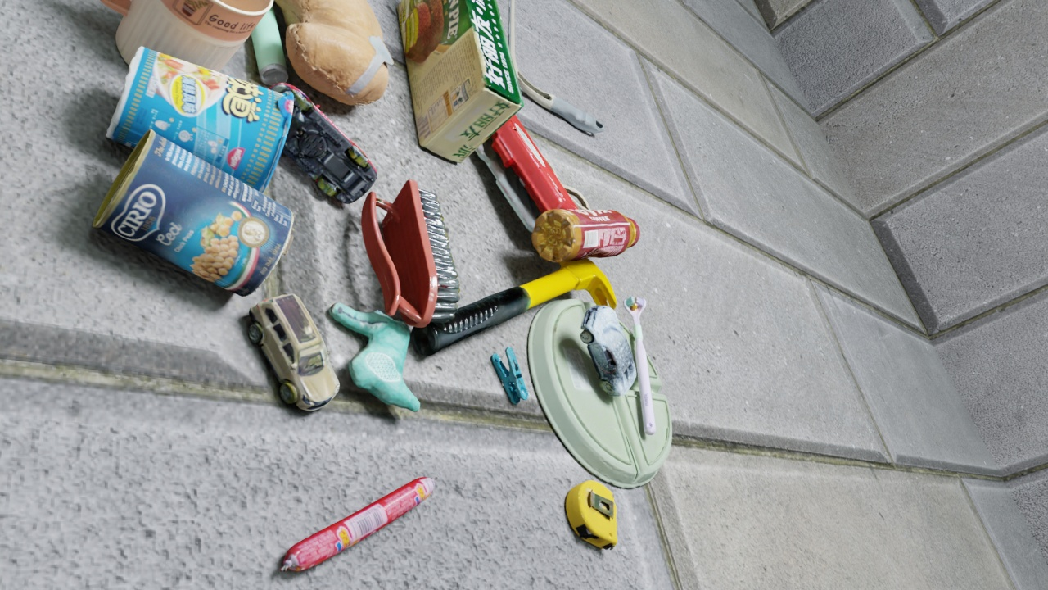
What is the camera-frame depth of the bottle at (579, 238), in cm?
87.2
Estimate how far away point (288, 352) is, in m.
0.544
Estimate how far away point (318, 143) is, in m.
0.652
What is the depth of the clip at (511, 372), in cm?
74.0
